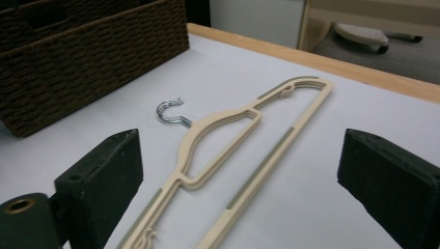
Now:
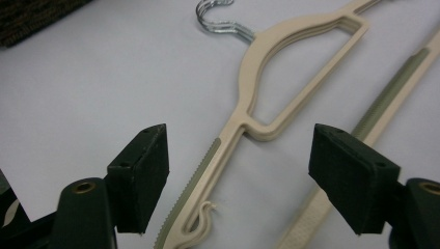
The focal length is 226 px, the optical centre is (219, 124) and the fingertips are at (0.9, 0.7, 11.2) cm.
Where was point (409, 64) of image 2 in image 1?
[283, 137]
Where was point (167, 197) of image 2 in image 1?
[123, 225]
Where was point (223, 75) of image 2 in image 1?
[170, 149]
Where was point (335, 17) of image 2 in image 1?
[242, 110]
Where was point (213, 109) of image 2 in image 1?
[160, 171]
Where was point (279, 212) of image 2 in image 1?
[199, 235]
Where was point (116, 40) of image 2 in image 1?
[101, 130]
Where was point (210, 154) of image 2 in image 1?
[154, 198]
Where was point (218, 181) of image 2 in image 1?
[160, 217]
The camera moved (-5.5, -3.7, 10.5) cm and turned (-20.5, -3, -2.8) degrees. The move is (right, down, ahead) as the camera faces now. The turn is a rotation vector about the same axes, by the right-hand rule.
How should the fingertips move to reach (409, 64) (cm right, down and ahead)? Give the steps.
Match in image 1: (283, 137)
Lens distortion: small
Without the rotation = (283, 137) rotated by (20.5, 3, 2.8) degrees = (300, 57)
Disparity in x = 300 - 409 = -109 px
Pixels from centre = 300 - 219 = 81 px
Depth = (focal length * move right - pixels from centre * move ahead) / disparity = (226 * (-5.5) - 81 * 10.5) / (-109) = (-1243 - 850.5) / (-109) = -2093.5 / (-109) = 19.2 cm
Right of the camera ~ 16.3 cm
Down from the camera ~ -5.1 cm
Offset = (right, down, depth) - fingertips = (16.3, -5.1, 19.2) - (0.9, 0.7, 11.2) = (15.4, -5.8, 8.0) cm
Between the fingers? no
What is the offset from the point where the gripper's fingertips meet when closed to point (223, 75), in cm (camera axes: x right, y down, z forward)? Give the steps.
Match in image 1: (170, 149)
Lens distortion: small
Without the rotation = (170, 149) rotated by (20.5, 3, 2.8) degrees = (182, 65)
Disparity in x = 182 - 223 = -41 px
Pixels from centre = 182 - 219 = -37 px
Depth = (focal length * move right - pixels from centre * move ahead) / disparity = (226 * (-5.5) - (-37) * 10.5) / (-41) = (-1243 - (-388.5)) / (-41) = -854.5 / (-41) = 20.8 cm
Right of the camera = (x - centre x) * depth / focal length = (223 - 219) * 20.8 / 226 = 0.4 cm
Down from the camera = (y - centre y) * depth / focal length = (75 - 124) * 20.8 / 226 = -4.5 cm
Offset = (right, down, depth) - fingertips = (0.4, -4.5, 20.8) - (0.9, 0.7, 11.2) = (-0.5, -5.2, 9.6) cm
Between the fingers? no
